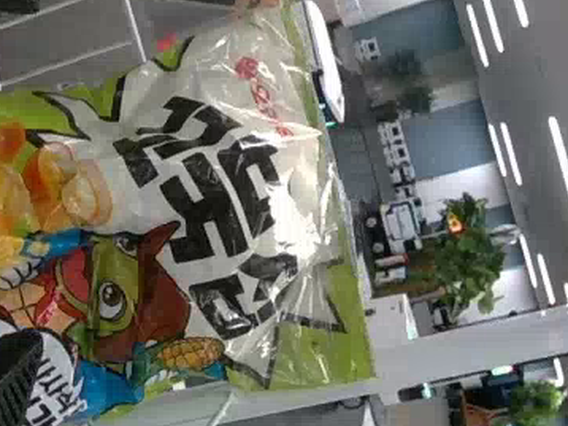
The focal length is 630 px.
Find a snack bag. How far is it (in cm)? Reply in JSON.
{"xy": [148, 216], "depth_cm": 22.0}
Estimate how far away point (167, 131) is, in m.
0.227
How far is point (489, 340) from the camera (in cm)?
26.6
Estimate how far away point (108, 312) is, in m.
0.223
